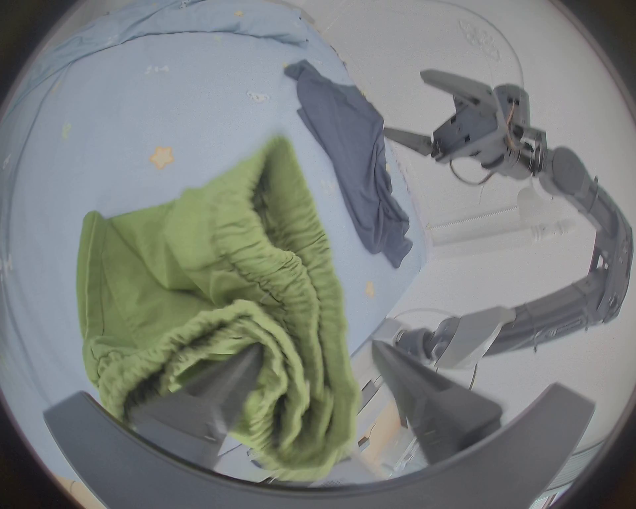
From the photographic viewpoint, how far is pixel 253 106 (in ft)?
0.851

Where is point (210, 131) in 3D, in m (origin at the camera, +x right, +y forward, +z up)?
(-0.172, 0.210, 0.196)

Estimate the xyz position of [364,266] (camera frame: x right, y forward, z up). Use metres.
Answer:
(0.105, 0.373, -0.026)

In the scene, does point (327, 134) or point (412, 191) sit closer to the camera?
point (327, 134)

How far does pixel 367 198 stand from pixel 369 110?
45.2 cm

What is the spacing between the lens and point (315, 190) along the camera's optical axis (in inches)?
12.59

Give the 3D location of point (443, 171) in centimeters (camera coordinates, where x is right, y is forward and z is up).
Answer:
(46.5, 51.1, 30.8)

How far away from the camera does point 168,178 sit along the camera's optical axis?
173 millimetres

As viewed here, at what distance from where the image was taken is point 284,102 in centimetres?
30.5

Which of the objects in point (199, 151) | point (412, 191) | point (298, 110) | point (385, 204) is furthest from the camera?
point (412, 191)

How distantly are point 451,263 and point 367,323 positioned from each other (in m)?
0.495

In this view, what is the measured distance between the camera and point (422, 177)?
1.893ft

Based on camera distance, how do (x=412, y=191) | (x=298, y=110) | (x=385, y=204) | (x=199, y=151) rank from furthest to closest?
(x=412, y=191)
(x=385, y=204)
(x=298, y=110)
(x=199, y=151)

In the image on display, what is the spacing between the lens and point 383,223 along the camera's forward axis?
16.34 inches

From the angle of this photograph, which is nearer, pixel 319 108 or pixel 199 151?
pixel 199 151

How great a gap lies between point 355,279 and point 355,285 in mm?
12

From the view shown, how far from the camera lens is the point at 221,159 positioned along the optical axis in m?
0.219

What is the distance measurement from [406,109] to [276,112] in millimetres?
556

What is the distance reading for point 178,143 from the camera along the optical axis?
0.589ft

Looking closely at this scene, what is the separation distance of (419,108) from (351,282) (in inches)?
27.56

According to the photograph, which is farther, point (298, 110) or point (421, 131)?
point (421, 131)

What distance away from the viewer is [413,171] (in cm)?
59.1

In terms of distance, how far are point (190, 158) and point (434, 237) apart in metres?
0.787
